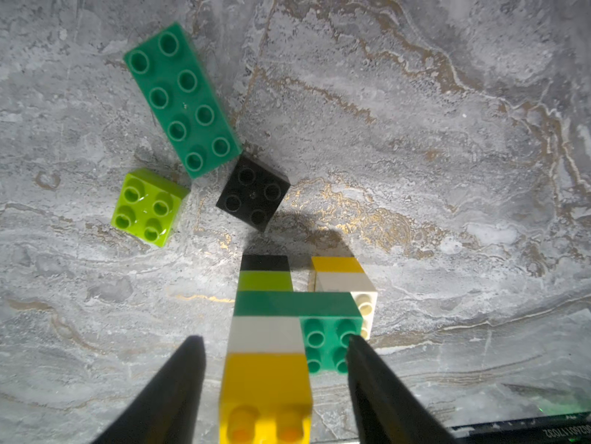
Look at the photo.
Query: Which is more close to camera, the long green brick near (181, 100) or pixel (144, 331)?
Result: the long green brick near (181, 100)
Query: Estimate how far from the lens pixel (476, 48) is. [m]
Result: Close to 0.14 meters.
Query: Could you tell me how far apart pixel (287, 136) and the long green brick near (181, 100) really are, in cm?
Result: The distance is about 6 centimeters.
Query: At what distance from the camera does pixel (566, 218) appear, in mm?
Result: Somewhere near 189 millimeters.
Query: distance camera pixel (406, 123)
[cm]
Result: Approximately 15 centimeters.
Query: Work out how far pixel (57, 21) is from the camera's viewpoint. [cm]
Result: Around 11 centimeters.
